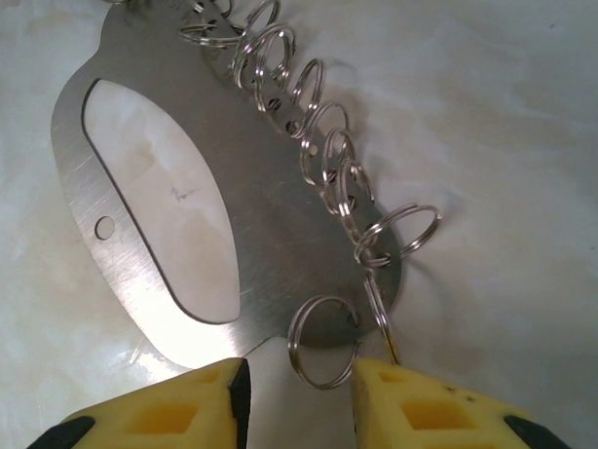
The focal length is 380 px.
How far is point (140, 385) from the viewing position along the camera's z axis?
0.376 ft

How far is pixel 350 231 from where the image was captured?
4.26 inches

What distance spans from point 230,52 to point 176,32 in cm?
2.5

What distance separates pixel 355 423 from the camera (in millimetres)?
90

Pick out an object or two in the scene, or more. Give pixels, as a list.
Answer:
- keyring [269,239]

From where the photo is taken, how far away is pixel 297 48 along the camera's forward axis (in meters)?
0.125

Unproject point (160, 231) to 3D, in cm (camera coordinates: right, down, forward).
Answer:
(-4.5, 0.2, 12.4)

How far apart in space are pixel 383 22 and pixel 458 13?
22mm

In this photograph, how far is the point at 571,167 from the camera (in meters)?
0.097

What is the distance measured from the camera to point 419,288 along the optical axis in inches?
3.95

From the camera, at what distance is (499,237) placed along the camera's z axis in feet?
0.322

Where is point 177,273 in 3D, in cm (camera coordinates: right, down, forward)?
(-3.8, 1.5, 11.9)

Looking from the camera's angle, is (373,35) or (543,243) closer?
(543,243)

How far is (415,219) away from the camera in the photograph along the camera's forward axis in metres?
0.104

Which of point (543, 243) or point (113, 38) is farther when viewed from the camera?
point (113, 38)

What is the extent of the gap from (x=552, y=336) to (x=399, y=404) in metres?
0.049

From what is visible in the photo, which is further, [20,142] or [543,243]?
[20,142]

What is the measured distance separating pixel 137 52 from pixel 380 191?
10.4 cm
